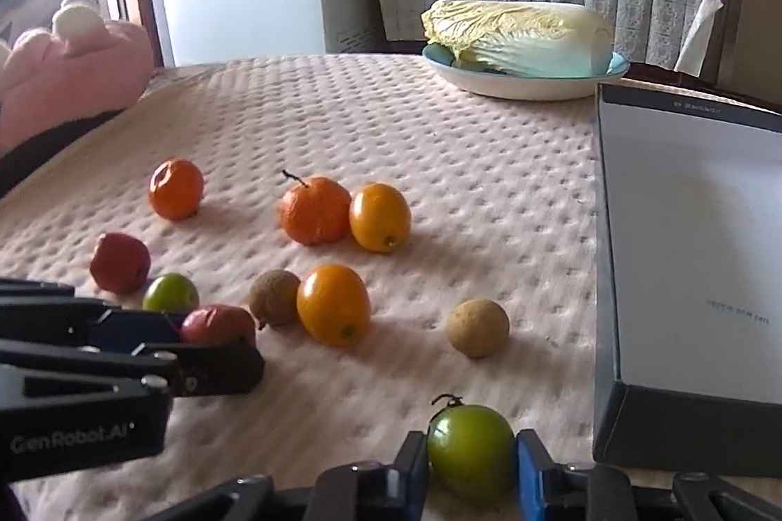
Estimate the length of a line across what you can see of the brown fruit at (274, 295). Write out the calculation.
True span: about 2.4 cm
Endpoints: (274, 270), (274, 325)
Span in pixels = 325 - 270 = 55 px
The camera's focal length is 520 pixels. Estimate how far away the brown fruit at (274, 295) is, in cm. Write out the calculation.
Distance from the camera = focal length * true span / span in pixels = 520 * 2.4 / 55 = 22.7 cm
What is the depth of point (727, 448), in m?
0.147
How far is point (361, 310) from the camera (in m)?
0.202
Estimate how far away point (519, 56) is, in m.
0.432
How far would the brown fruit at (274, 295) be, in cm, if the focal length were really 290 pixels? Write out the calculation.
Distance from the camera = focal length * true span / span in pixels = 290 * 2.4 / 55 = 12.7 cm
